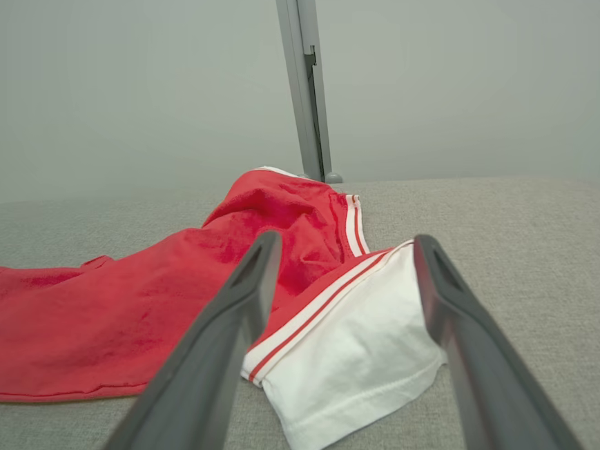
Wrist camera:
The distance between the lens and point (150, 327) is 253 mm.
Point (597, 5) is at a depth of 475 mm.
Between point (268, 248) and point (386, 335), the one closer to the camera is point (268, 248).
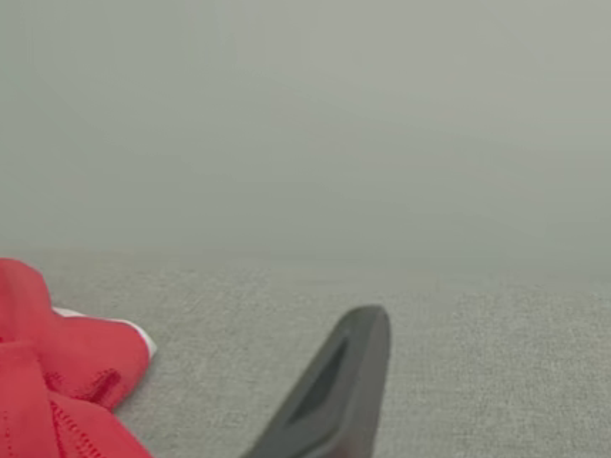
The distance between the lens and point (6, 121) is 795 mm.
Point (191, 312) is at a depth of 391 mm.
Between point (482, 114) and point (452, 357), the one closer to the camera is point (452, 357).
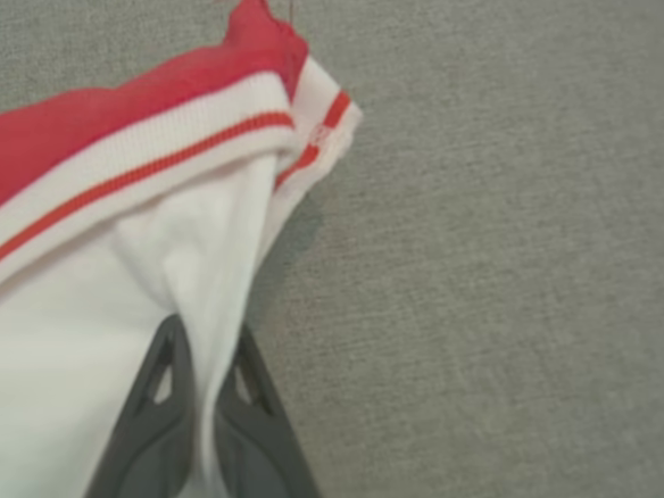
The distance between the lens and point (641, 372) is 165 mm.
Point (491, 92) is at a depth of 198 mm.
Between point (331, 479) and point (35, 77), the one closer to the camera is point (331, 479).
